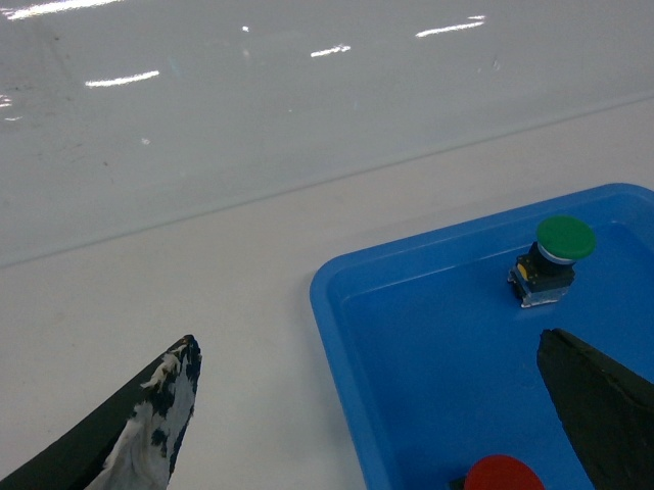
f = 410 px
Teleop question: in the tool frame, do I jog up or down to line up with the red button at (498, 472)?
down

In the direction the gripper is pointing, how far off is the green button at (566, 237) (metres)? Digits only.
0.179

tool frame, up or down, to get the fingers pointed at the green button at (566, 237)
down

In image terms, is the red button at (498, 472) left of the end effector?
no

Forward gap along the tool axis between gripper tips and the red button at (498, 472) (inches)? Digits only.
1.8

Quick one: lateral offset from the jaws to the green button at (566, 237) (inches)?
right: 6.1

